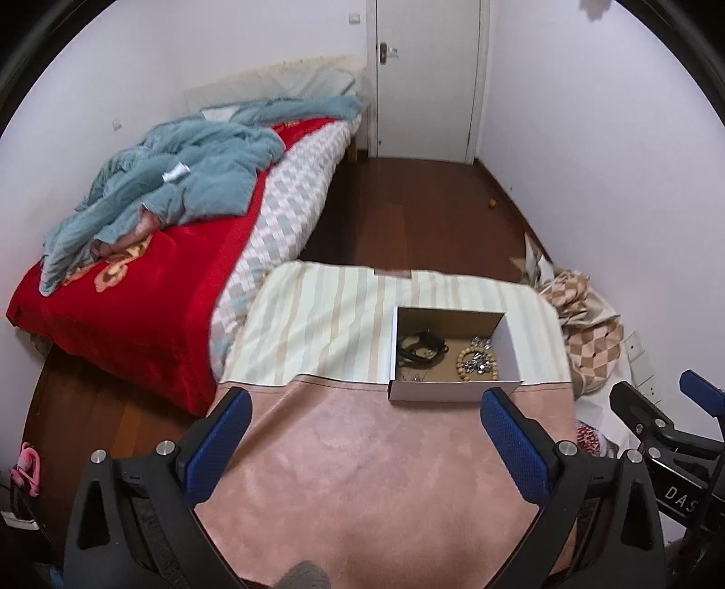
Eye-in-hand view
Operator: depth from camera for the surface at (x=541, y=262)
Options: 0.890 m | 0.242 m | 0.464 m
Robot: 0.890 m
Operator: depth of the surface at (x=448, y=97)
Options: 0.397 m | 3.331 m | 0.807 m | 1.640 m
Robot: 1.640 m
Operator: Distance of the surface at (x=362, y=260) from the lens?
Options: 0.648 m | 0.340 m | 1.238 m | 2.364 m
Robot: 1.238 m
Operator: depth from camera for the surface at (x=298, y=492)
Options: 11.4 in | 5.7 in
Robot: 11.4 in
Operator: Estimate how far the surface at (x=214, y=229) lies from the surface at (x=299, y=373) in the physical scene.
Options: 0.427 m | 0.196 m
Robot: 0.427 m
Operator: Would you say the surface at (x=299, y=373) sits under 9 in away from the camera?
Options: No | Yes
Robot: No
